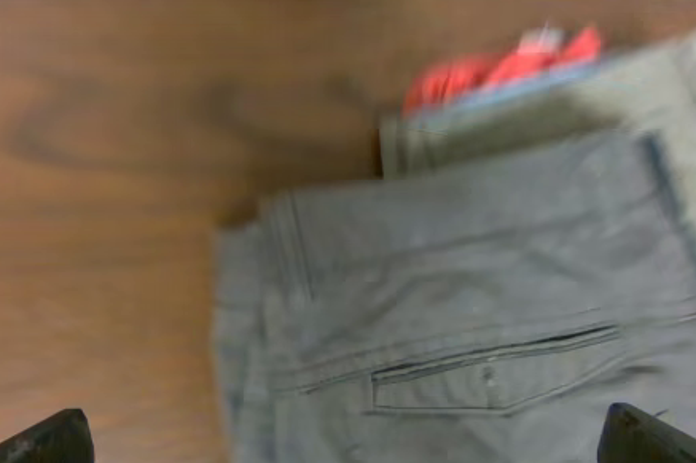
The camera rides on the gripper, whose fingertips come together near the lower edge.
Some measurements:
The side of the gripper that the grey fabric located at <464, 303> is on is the right.
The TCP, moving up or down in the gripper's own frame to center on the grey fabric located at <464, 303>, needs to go 2.3 inches down.
